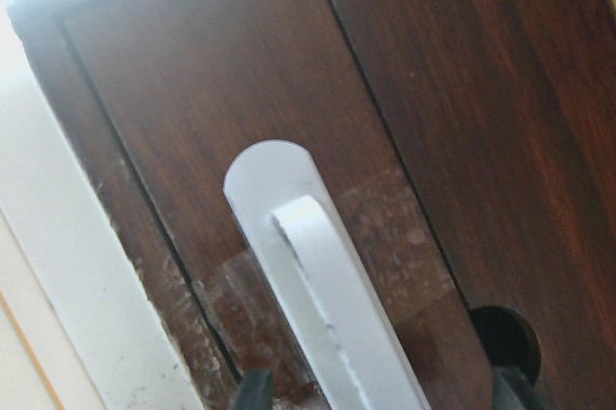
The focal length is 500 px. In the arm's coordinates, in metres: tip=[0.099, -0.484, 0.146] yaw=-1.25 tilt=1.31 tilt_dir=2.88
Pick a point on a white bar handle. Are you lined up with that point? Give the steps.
White bar handle: at (325, 312)
Where the gripper would land if it went straight down: (381, 377)
Offset right in the image ~ -0.016 m
Offset up in the image ~ 0.036 m
Image right, in the arm's axes = (cos(yaw), sin(yaw)) = (cos(-1.25), sin(-1.25)) = (0.315, -0.949)
Image up, in the arm's axes = (-sin(yaw), cos(yaw)) = (0.949, 0.315)
Move = offset right * image right + offset up * image up = -0.016 * (0.315, -0.949) + 0.036 * (0.949, 0.315) = (0.029, 0.027) m
New position = tip + move = (0.099, -0.484) + (0.029, 0.027) = (0.128, -0.457) m
Length of the move = sqrt(0.029**2 + 0.027**2) = 0.040 m
Lined up (within 0.02 m)? 0.040 >= 0.02, so no
